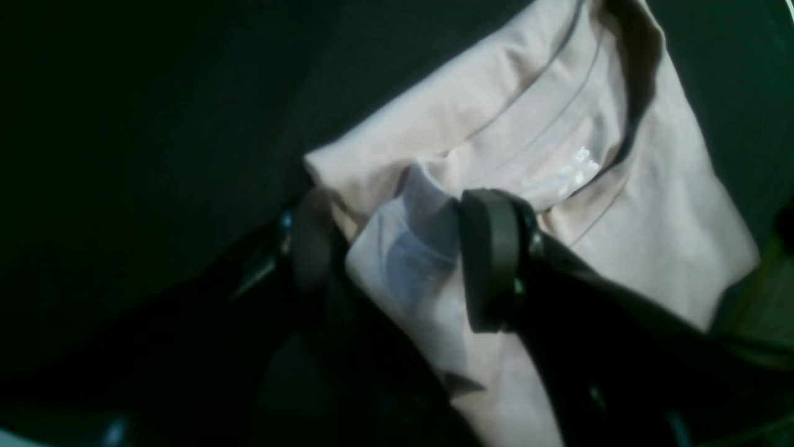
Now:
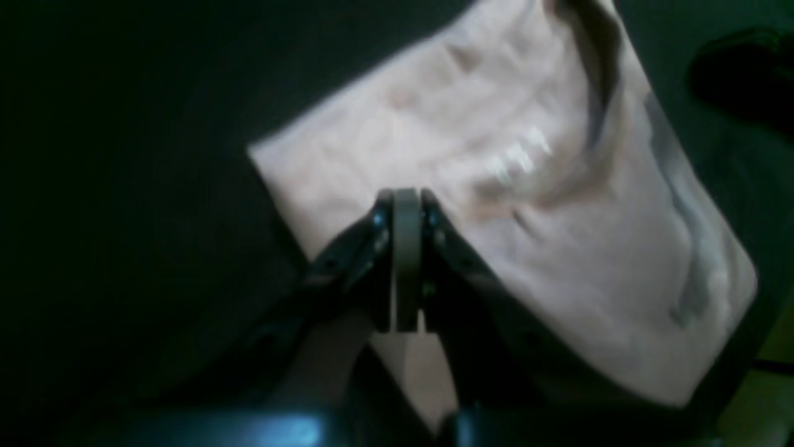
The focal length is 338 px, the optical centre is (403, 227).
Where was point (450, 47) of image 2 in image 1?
[509, 52]
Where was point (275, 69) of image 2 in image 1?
[332, 66]
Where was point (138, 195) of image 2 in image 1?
[191, 206]
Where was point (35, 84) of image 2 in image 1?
[56, 72]
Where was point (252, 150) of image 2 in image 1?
[311, 157]
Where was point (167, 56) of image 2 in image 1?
[214, 45]
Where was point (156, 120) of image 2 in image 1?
[206, 121]
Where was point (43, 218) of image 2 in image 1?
[84, 234]
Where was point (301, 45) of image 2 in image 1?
[358, 39]
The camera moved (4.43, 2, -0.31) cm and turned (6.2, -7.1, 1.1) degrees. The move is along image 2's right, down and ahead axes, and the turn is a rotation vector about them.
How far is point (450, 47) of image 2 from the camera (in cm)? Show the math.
In image 1: (509, 52)
Lens distortion: small
Without the rotation = (509, 52) rotated by (-6.2, 7.1, -1.1) degrees = (547, 87)
Parallax in x = 547 - 450 = 97 px
Pixels from centre = 547 - 403 = 144 px
Depth = (focal length * move right - pixels from centre * move ahead) / parallax = (338 * 4.43 - 144 * (-0.31)) / 97 = (1497.34 - (-44.64)) / 97 = 1541.98 / 97 = 15.9 cm
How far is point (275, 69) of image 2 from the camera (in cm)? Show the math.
In image 1: (332, 66)
Lens distortion: small
Without the rotation = (332, 66) rotated by (-6.2, 7.1, -1.1) degrees = (374, 112)
Parallax in x = 374 - 275 = 99 px
Pixels from centre = 374 - 403 = -29 px
Depth = (focal length * move right - pixels from centre * move ahead) / parallax = (338 * 4.43 - (-29) * (-0.31)) / 99 = (1497.34 - 8.99) / 99 = 1488.35 / 99 = 15.0 cm
